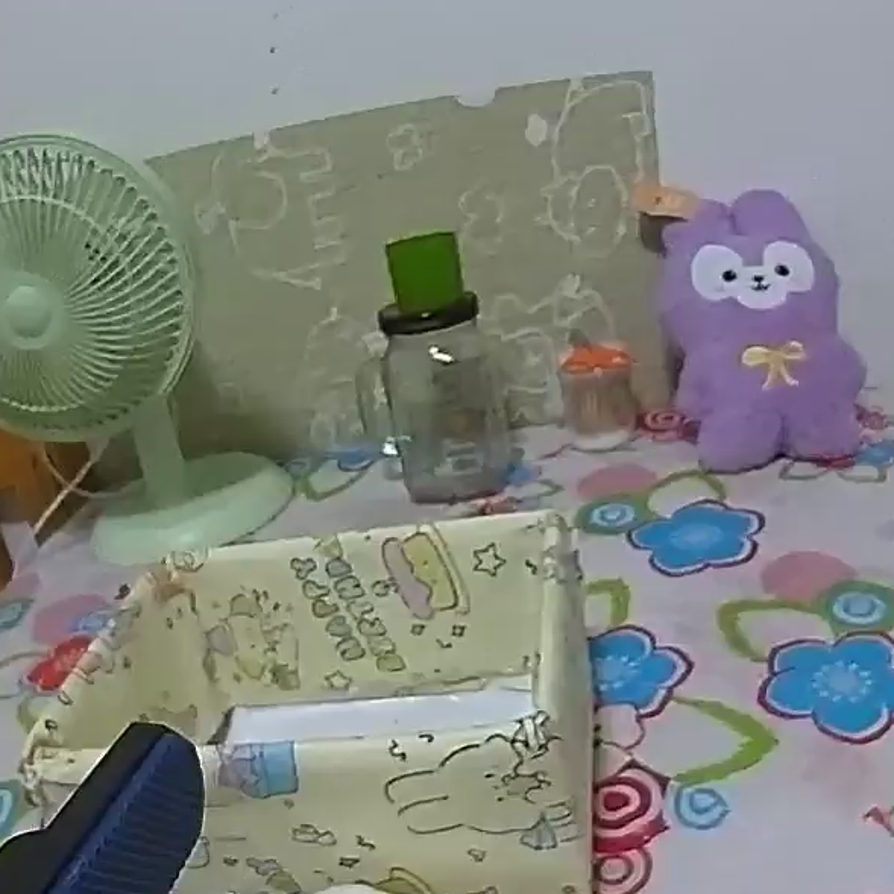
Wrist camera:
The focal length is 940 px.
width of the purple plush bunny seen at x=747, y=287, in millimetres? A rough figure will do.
115 mm
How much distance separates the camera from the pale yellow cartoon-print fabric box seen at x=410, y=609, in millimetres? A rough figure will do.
416 mm
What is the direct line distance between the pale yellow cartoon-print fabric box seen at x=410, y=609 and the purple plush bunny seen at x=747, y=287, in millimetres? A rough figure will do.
359 mm
